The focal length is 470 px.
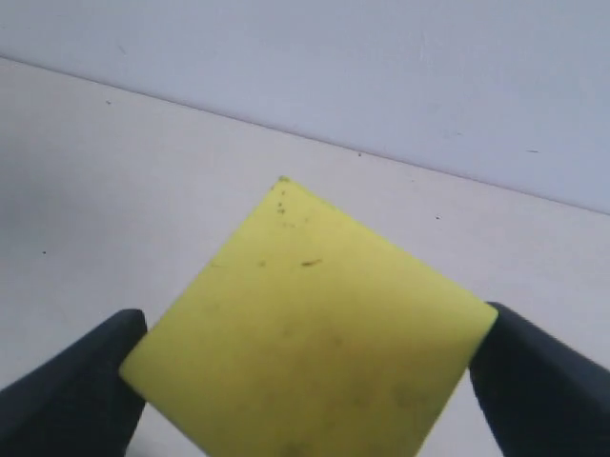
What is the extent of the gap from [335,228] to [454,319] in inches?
1.20

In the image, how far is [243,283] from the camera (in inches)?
3.87

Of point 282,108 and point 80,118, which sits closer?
point 282,108

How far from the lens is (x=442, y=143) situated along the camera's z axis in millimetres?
273

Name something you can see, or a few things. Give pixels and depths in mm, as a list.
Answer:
- yellow cube (309, 327): 93 mm

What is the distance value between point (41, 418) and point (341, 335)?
53 mm

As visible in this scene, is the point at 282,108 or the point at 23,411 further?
the point at 282,108

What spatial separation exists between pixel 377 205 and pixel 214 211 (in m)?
0.10

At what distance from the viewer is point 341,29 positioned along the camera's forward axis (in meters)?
0.27

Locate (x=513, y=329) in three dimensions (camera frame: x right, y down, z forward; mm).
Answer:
(44, 25, 100)

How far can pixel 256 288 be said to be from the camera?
9.7cm

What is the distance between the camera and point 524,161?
265 mm

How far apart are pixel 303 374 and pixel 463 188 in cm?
22.7

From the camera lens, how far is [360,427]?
0.09 metres

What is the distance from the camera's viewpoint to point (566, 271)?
0.27 meters

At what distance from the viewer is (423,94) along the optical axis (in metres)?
0.26

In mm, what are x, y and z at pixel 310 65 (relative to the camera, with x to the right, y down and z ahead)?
(4, -85, 277)

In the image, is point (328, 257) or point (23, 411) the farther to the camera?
point (328, 257)
